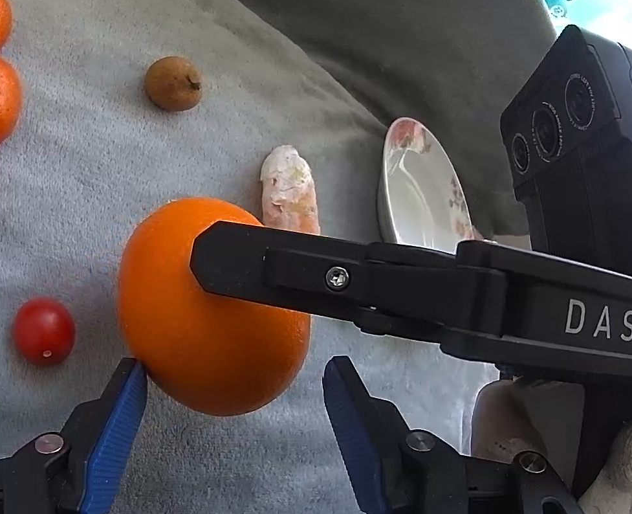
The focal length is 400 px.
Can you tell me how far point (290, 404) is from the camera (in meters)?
0.211

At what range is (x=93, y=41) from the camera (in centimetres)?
15.3

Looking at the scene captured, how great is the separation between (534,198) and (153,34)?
205mm

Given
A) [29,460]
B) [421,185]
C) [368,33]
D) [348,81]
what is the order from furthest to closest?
[421,185] > [348,81] > [368,33] > [29,460]

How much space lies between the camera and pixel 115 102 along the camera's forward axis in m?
0.161

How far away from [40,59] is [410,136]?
0.974 ft

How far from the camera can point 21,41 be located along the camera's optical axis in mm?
125

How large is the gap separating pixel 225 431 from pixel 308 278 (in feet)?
0.407

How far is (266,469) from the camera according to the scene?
18.8 cm

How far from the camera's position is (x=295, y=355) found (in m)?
0.121

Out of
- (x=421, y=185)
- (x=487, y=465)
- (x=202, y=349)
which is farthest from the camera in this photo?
(x=421, y=185)

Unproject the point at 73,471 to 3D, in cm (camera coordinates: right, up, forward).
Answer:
(-4.6, -4.4, 6.0)

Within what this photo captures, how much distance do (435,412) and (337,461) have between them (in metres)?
0.152

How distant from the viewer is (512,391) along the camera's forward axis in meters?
0.125

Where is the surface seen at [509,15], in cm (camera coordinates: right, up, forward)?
(17.0, 19.4, 25.6)

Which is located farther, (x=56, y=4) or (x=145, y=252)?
(x=56, y=4)

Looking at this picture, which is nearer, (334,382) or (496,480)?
(496,480)

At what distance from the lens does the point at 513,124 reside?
158 mm

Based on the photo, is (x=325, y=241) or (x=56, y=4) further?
(x=56, y=4)

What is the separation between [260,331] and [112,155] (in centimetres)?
11.1

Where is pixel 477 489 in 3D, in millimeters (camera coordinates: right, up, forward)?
(37, -48, 70)

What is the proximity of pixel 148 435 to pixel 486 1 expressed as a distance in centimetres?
36.4

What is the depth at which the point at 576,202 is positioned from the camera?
0.115 m
